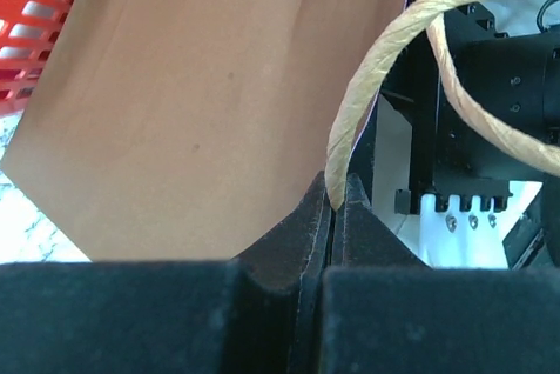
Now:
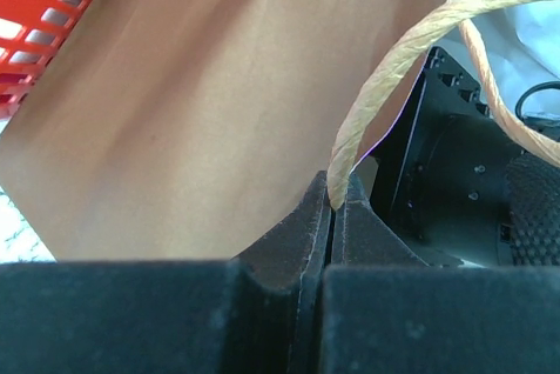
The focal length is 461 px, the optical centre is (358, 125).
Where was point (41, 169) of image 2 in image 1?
[40, 160]
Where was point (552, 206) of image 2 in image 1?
moved
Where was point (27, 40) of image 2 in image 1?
[12, 35]
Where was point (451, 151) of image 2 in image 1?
moved
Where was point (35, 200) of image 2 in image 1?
[37, 190]
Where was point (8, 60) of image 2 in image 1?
out of view
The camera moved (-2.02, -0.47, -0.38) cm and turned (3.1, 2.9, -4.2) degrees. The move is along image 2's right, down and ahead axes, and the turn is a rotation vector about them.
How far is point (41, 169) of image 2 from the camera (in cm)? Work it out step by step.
In image 1: (40, 160)
Lens distortion: small
Corrected for the turn = (40, 160) rotated by (-3.1, -2.9, 4.2) degrees = (0, 162)
Parallax in x = 0 − 41 = -41 px
Pixels from centre = 0 − 358 = -358 px
Depth = (focal length × move right − pixels from centre × move ahead) ÷ parallax = (461 × (-2.02) − (-358) × (-0.38)) ÷ (-41) = (-931.22 − 136.04) ÷ (-41) = -1067.26 ÷ (-41) = 26.0 cm
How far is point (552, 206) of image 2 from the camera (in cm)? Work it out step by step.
In image 1: it moved, so can't triangulate
Depth ≈ 12.5 cm
